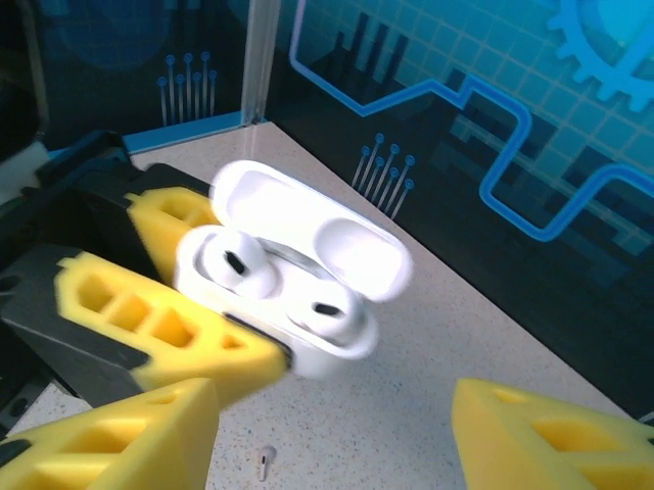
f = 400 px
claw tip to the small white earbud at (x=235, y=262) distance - 1.7 in
